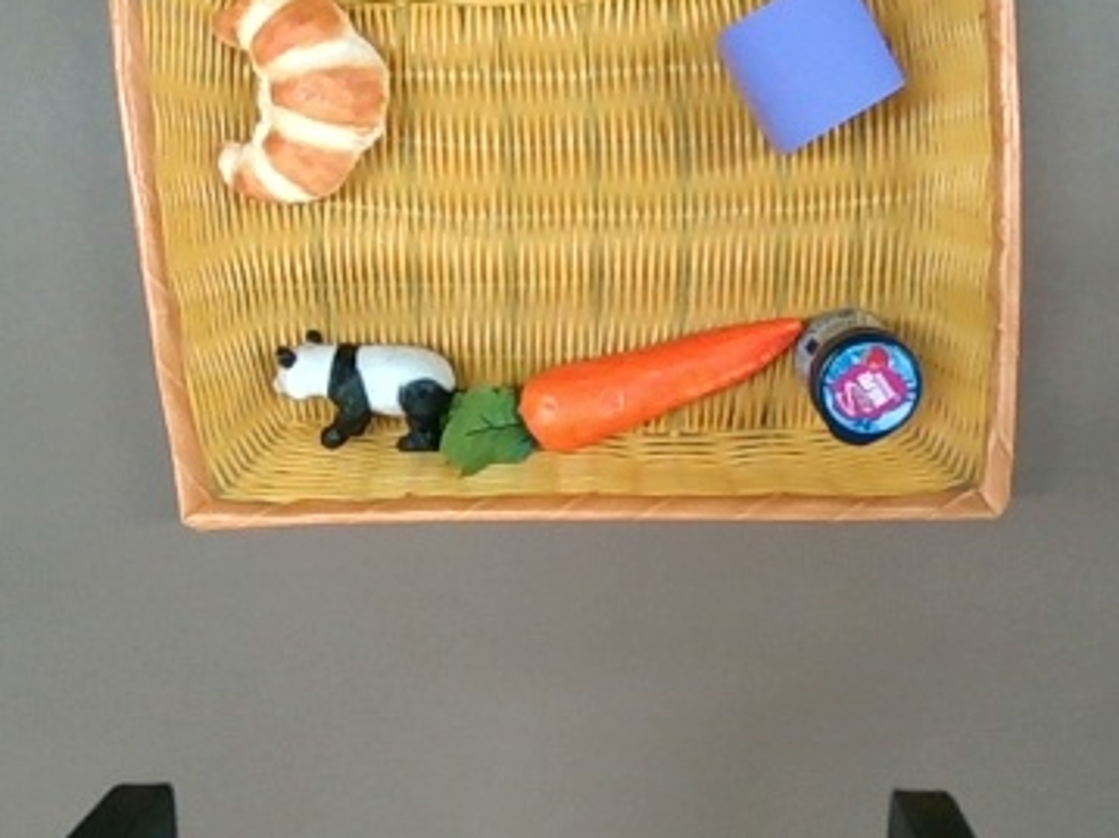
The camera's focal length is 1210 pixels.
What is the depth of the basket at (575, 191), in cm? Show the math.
Physical span: about 39.7 cm
Edges: (134, 213), (1016, 195)
Span in pixels = sqrt((1016 - 134)^2 + (213 - 195)^2) = 882 px
Distance = focal length * physical span / span in pixels = 1210 * 39.7 / 882 = 54.5 cm
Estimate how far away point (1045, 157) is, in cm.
59.3
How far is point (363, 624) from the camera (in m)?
0.653
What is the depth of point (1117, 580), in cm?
63.4
